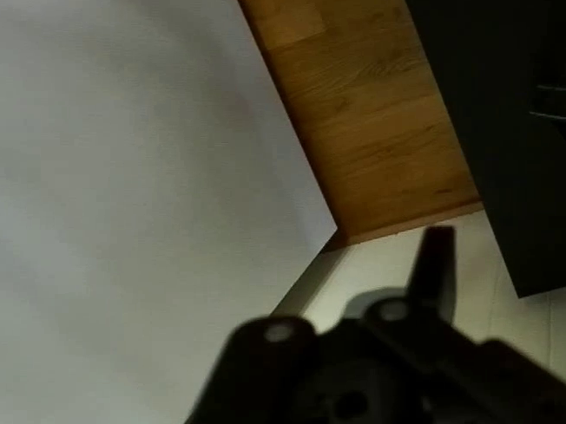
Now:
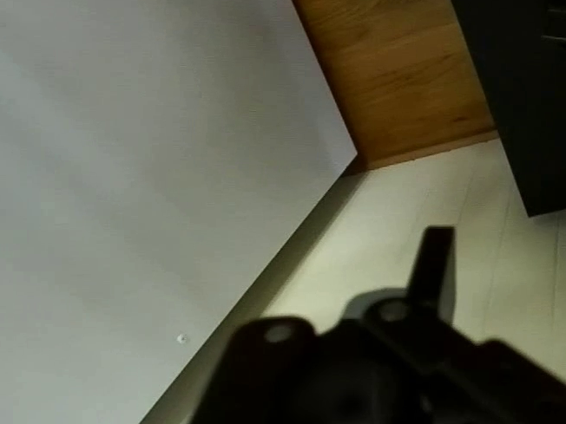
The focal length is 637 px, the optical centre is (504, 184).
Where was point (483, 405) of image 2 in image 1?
on the gripper
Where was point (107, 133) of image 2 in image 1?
[62, 221]
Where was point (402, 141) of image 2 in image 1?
[384, 215]
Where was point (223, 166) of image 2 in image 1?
[191, 251]
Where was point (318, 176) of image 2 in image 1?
[295, 255]
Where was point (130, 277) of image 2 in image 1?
[81, 380]
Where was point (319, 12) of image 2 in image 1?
[298, 85]
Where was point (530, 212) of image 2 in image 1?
[520, 292]
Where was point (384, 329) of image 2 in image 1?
on the gripper
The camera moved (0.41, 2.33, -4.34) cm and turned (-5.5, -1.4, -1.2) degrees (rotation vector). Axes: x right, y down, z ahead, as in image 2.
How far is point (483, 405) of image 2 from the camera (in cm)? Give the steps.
Match in image 1: it moves with the camera, so can't triangulate
Depth by eye ≈ 8.5 cm
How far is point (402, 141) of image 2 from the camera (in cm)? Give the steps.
Match in image 1: (384, 215)
Lens distortion: small
With the camera's turn undone = (384, 215) rotated by (5.5, 1.4, 1.2) degrees = (400, 151)
Shift in y = 151 - 141 = 10 px
Pixels from centre = 151 - 184 = -33 px
Depth = (focal length * move down - pixels from centre * move ahead) / shift = (637 * 2.33 - (-33) * (-4.34)) / 10 = (1484.21 - 143.22) / 10 = 1340.99 / 10 = 134.1 cm
